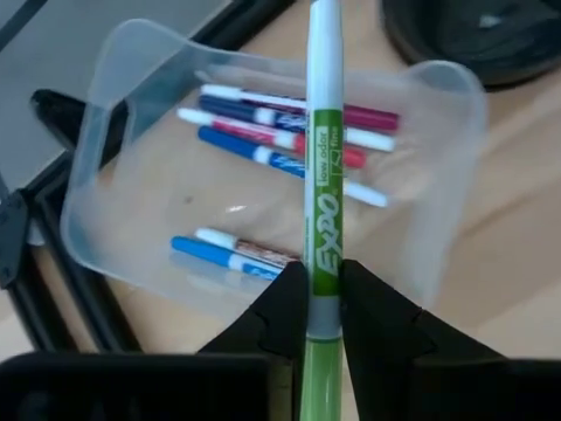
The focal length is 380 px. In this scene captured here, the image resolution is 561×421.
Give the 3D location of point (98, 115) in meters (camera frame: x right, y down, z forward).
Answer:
(-0.107, -0.056, 0.221)

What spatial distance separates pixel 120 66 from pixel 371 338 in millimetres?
211

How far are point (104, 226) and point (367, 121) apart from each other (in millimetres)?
214

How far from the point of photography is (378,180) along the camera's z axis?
24.7 centimetres

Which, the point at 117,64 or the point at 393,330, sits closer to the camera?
the point at 393,330

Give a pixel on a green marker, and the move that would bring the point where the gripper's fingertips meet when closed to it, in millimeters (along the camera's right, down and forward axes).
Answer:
[320,176], offset (2, -29, -9)

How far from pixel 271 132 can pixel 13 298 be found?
0.799 ft

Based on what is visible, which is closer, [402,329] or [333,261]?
[402,329]

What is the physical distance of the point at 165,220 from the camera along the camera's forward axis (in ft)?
0.941

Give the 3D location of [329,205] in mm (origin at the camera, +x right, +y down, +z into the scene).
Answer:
(13, -1, 100)

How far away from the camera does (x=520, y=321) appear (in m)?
0.231

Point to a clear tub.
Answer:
(115, 90)

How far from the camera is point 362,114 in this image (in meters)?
0.242

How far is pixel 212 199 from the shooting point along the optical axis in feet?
0.908

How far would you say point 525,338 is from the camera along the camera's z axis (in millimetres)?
230

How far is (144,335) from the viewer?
28.8 cm

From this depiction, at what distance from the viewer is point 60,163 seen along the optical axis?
0.283 metres

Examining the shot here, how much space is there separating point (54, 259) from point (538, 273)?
33.5 cm

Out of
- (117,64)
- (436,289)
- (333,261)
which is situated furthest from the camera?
(436,289)
